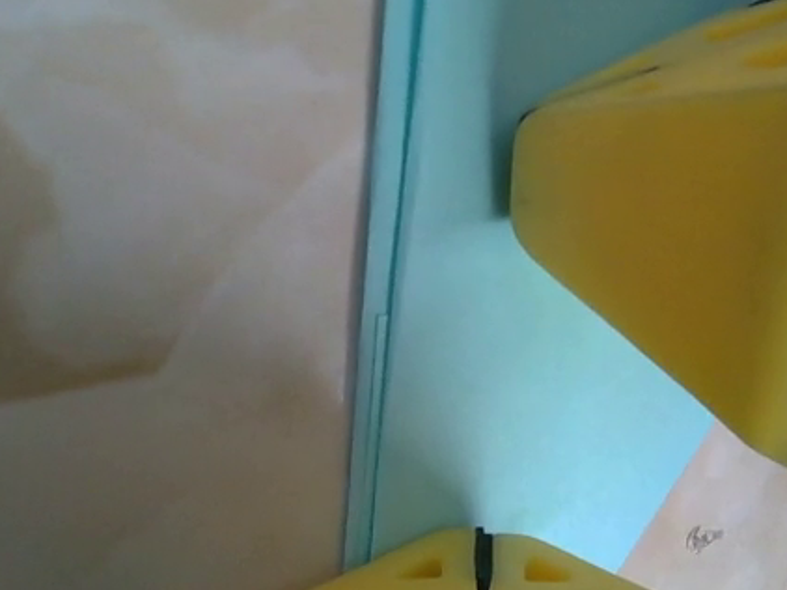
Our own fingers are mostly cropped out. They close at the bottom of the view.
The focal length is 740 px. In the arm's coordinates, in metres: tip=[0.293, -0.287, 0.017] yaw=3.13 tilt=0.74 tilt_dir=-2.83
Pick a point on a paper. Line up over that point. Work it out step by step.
Paper: at (510, 411)
Where the gripper would land: (468, 561)
Error right in the image ≈ 0.007 m
Error up in the image ≈ 0.019 m
Image right, in the arm's axes = (cos(yaw), sin(yaw)) = (cos(3.13), sin(3.13)) = (-1.000, 0.012)
Image up, in the arm's axes = (-sin(yaw), cos(yaw)) = (-0.012, -1.000)
Move = error right × image right + error up × image up = 0.007 × (-1.000, 0.012) + 0.019 × (-0.012, -1.000) = (-0.007, -0.019) m
New position = tip + move = (0.293, -0.287) + (-0.007, -0.019) = (0.286, -0.306) m
Length of the move = √((-0.007)² + (-0.019)²) = 0.02025 m
Already lined up (within 0.02 m)? 0.02025 ≥ 0.02, so no
